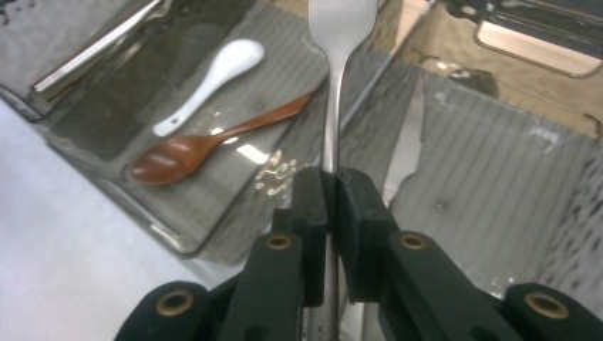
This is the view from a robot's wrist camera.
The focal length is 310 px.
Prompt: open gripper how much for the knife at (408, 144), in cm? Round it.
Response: About 2 cm.

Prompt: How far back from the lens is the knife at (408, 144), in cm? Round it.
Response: About 25 cm.

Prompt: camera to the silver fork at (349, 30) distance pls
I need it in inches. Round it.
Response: About 4 in.

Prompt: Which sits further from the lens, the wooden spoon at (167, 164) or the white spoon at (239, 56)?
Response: The white spoon.

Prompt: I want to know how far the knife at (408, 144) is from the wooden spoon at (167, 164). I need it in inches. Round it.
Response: About 8 in.

